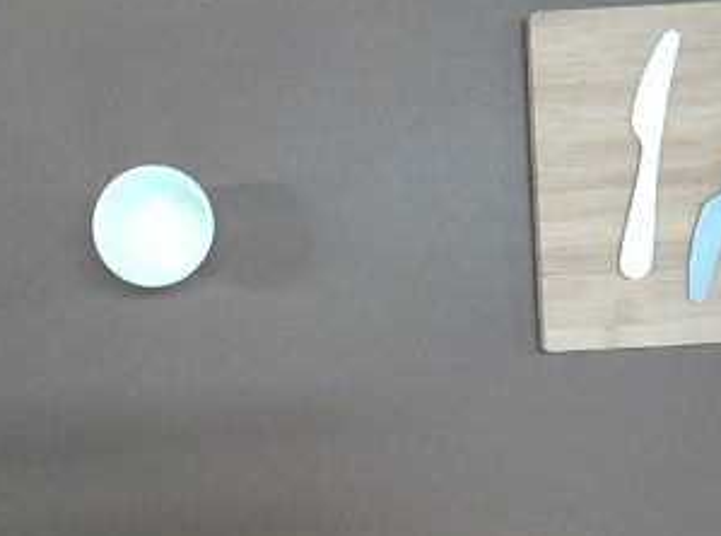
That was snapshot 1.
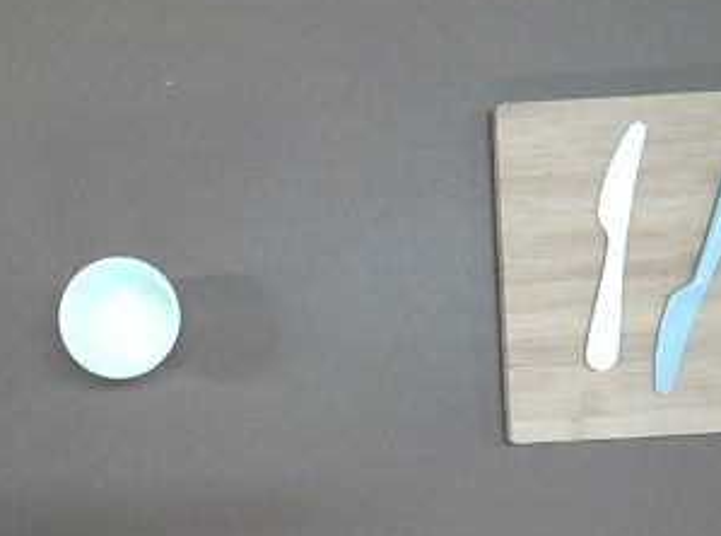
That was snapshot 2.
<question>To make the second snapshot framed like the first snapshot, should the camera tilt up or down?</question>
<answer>down</answer>
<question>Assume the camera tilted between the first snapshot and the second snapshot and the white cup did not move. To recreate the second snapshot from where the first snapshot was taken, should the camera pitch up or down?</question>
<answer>up</answer>
